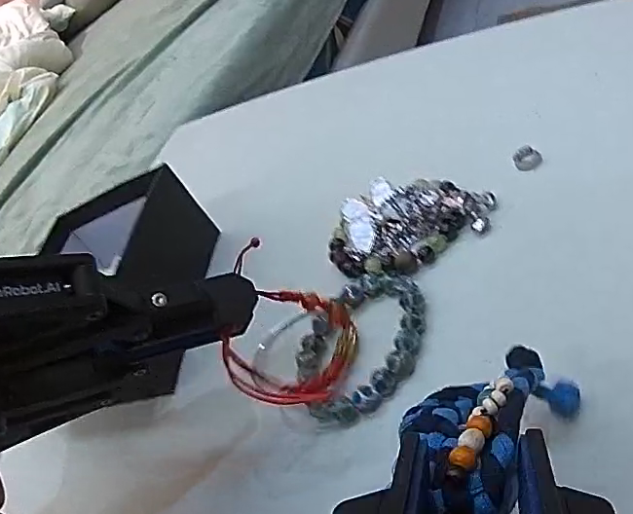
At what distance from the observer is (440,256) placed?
0.852ft

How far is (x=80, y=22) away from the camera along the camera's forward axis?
5.742 ft

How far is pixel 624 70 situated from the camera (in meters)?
0.278

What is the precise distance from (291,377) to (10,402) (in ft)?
0.404

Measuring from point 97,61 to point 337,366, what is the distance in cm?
109.7

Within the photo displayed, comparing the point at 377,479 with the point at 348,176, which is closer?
the point at 377,479

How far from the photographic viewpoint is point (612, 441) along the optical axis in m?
0.161

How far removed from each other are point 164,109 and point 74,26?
1415 millimetres

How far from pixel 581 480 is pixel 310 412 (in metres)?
0.112

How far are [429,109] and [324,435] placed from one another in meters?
0.206

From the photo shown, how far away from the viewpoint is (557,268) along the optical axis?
0.721ft

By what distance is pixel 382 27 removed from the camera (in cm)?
105.8

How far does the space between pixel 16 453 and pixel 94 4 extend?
5.756ft

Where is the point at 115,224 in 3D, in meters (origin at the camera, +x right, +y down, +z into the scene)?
(-0.133, -0.022, 0.378)

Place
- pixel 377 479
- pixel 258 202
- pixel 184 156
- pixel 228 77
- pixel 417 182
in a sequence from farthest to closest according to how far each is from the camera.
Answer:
pixel 228 77
pixel 184 156
pixel 258 202
pixel 417 182
pixel 377 479

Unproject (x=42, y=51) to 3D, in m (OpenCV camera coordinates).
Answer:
(-0.689, -0.492, 1.291)

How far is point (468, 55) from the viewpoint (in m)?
0.367

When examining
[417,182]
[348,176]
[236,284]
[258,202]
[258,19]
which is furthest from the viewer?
[258,19]

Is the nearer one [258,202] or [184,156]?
[258,202]

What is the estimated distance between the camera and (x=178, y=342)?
212 millimetres

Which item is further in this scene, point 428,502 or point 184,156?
point 184,156

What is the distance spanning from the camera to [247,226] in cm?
36.2

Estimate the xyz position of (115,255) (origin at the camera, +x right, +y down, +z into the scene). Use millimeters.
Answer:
(-139, -3, 395)
